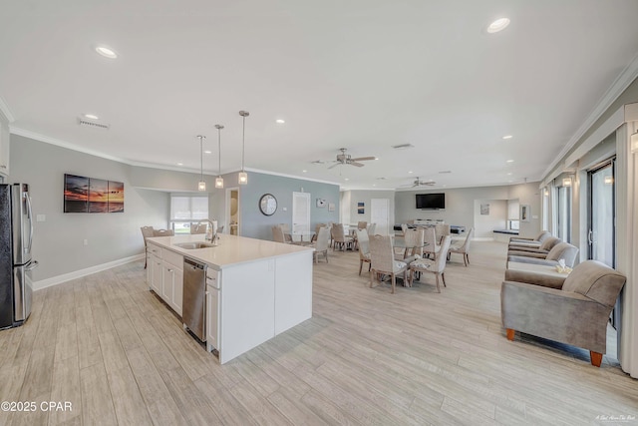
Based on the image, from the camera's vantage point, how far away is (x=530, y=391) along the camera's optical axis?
1846 millimetres

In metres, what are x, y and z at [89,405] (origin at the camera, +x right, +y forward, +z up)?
(-1.66, 1.68, -1.39)

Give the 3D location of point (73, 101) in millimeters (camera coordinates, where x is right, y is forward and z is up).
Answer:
(-2890, 2738, 1313)

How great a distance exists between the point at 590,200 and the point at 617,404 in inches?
145

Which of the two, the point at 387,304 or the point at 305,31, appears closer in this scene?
the point at 305,31

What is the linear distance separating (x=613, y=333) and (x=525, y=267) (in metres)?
1.00

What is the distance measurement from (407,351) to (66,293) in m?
5.31

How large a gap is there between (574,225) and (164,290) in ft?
23.3

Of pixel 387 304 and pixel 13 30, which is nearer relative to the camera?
pixel 13 30

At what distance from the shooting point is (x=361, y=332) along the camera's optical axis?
272 cm

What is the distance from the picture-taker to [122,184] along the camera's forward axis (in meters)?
5.79

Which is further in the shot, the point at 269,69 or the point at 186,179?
the point at 186,179

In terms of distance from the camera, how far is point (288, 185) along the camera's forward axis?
8195 mm

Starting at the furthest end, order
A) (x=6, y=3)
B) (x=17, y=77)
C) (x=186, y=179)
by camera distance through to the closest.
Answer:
(x=186, y=179) > (x=17, y=77) > (x=6, y=3)

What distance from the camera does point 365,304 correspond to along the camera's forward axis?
3.54 m

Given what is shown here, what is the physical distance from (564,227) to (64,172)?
36.2ft

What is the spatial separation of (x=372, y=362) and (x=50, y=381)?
2.72 meters

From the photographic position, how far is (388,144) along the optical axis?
174 inches

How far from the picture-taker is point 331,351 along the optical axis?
7.72 feet

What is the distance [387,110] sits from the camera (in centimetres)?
292

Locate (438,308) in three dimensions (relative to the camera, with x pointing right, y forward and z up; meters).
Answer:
(1.75, 3.42, -1.41)

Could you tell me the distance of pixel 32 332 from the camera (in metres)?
2.64

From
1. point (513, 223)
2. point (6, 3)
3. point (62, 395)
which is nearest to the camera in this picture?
point (6, 3)
